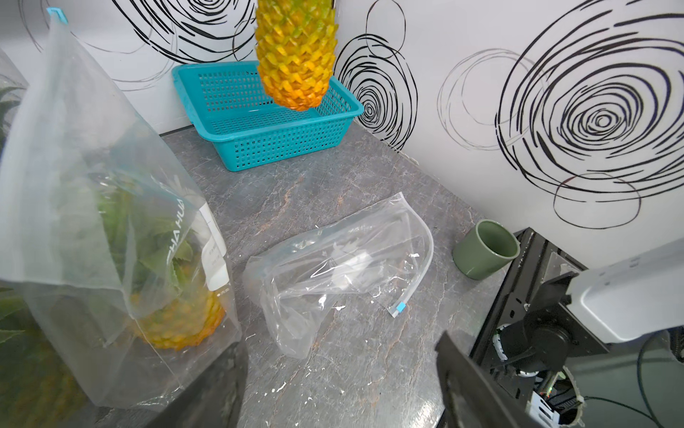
Operator: Of the teal basket @ (257, 132) and the pineapple @ (295, 24), which one is closer to the gripper's fingertips?
A: the teal basket
B: the pineapple
Robot: B
Operator: With respect to the bag @ (369, 253), what is the relative position of the pineapple @ (295, 24) along the camera's left/right, up/down and forward/back axes?
A: 0.102 m to the right, then 0.259 m up, then 0.188 m back
B: 0.102 m to the left, then 0.259 m up, then 0.188 m back
C: 0.102 m to the left, then 0.259 m down, then 0.188 m back
D: 0.102 m to the right, then 0.259 m down, then 0.188 m back
Robot: B
